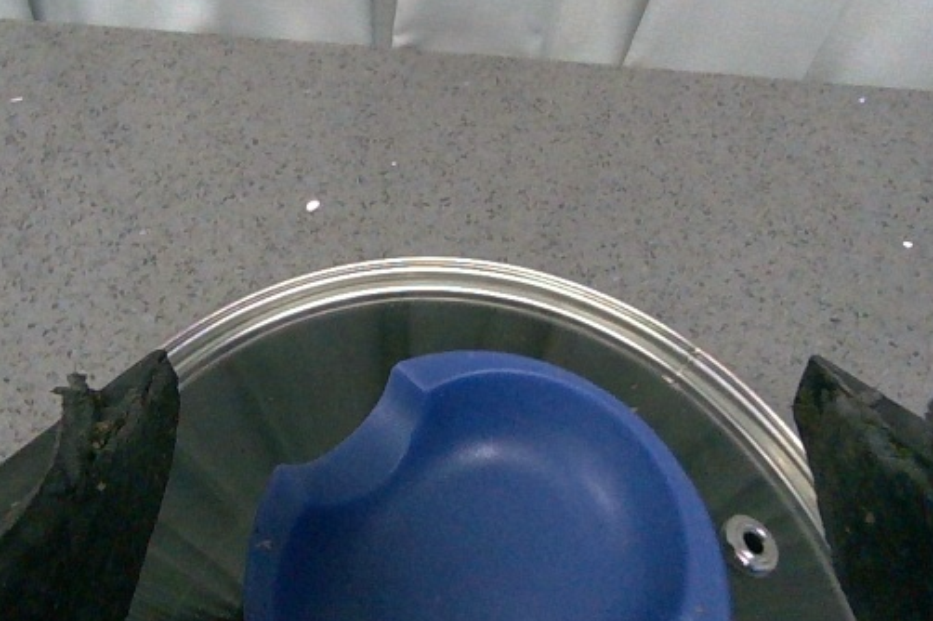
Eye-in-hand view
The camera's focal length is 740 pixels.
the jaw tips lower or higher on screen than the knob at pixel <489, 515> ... Higher
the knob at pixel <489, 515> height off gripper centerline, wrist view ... Down by 15 millimeters
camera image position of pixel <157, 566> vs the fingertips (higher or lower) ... Lower
